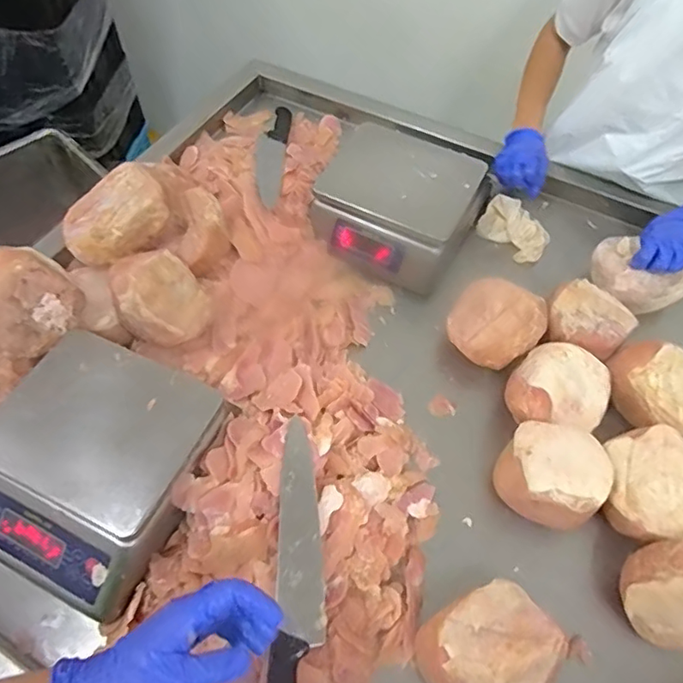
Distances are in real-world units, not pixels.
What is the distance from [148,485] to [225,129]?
72.3 centimetres

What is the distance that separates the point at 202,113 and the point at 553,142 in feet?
2.081

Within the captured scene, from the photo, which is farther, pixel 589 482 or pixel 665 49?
pixel 665 49

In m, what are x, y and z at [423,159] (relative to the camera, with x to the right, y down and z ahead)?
(0.128, -0.286, 0.860)

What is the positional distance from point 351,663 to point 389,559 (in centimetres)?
11.2

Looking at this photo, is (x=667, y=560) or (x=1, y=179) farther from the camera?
(x=1, y=179)

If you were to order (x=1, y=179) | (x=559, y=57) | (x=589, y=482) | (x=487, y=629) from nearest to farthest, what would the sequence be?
(x=487, y=629), (x=589, y=482), (x=559, y=57), (x=1, y=179)

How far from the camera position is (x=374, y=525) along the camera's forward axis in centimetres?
65.0

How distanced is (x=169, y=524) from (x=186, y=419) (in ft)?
0.403

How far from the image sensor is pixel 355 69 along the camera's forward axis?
2.024 m

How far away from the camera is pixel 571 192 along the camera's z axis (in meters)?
0.992

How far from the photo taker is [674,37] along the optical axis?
2.525 feet

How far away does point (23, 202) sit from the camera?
137.7 cm

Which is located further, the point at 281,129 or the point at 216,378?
the point at 281,129

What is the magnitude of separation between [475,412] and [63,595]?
55.6 cm

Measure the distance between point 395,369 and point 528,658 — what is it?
38.8 centimetres

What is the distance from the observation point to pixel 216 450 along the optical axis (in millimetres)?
647

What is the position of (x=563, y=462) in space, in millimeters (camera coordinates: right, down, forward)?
(254, 138, 638)

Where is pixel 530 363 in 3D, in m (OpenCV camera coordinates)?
(0.254, 0.029, 0.747)

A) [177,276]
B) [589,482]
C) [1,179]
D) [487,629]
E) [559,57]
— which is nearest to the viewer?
[487,629]

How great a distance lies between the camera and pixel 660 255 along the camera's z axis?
0.771 m

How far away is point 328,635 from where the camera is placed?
1.875 ft

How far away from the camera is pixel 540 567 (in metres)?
0.673
